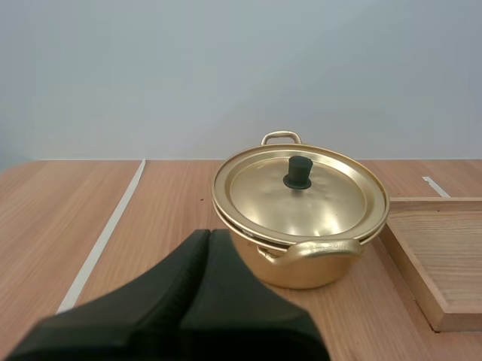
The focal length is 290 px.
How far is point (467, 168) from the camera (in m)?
0.507
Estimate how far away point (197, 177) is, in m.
0.462
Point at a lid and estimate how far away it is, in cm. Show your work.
Position in the image: (287, 193)
Endpoints: (224, 162), (376, 231)
Apparent size = √((376 - 224)² + (231 - 162)²) = 167 px
Physical size ≈ 16.9 cm
Depth = focal length × physical size / apparent size = 290 × 16.9 / 167 = 29.3 cm
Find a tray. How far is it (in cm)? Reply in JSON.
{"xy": [431, 237], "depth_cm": 33.8}
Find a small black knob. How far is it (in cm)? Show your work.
Position in the image: (297, 180)
Endpoints: (296, 189), (299, 156)
Apparent size = √((299 - 296)² + (189 - 156)²) = 33 px
Physical size ≈ 3.2 cm
Depth = focal length × physical size / apparent size = 290 × 3.2 / 33 = 28.1 cm
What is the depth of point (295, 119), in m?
0.470
